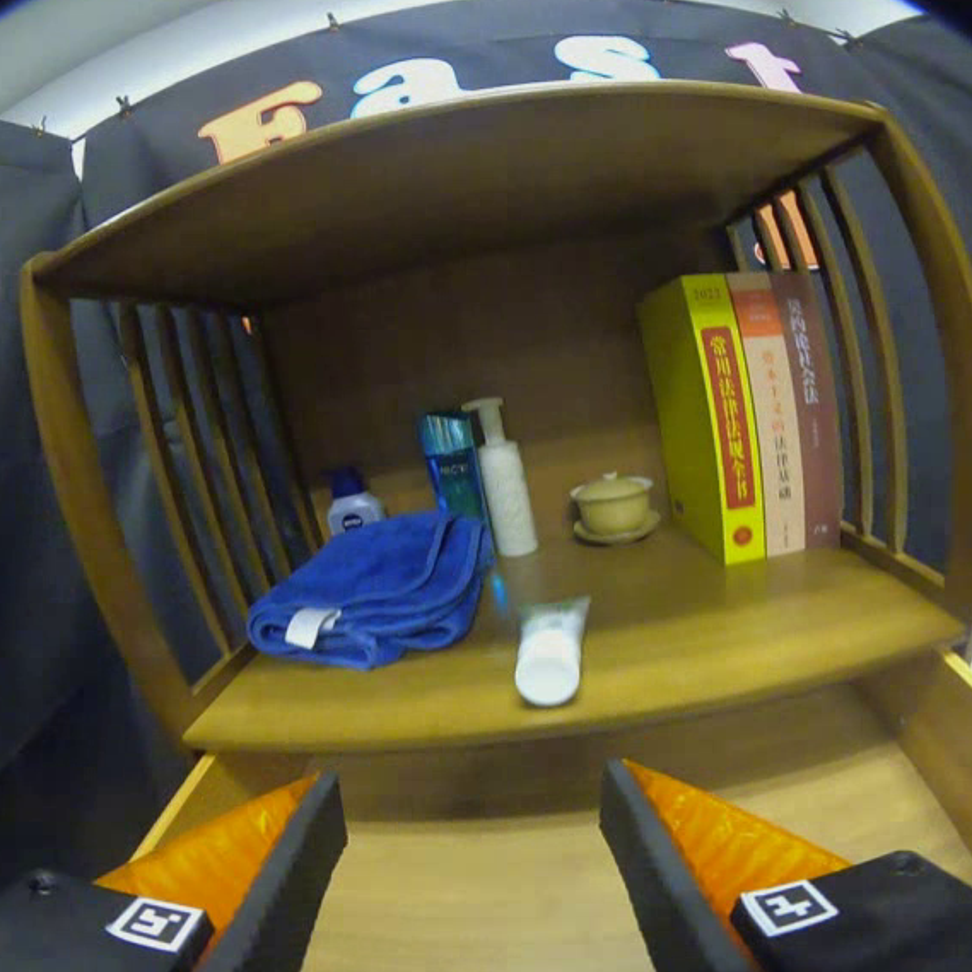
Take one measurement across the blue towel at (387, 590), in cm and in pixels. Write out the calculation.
Real size ≈ 20.1 cm
Edges: (250, 631), (489, 561)
Apparent size = √((489 - 250)² + (631 - 561)²) = 249 px
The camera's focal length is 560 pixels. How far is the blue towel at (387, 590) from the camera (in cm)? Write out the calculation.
Depth = focal length · real size / apparent size = 560 · 20.1 / 249 = 45.2 cm
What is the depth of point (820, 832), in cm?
26.0
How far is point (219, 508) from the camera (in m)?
0.438
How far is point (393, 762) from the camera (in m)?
0.445
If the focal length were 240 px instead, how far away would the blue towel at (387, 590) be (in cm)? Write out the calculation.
Depth = focal length · real size / apparent size = 240 · 20.1 / 249 = 19.4 cm
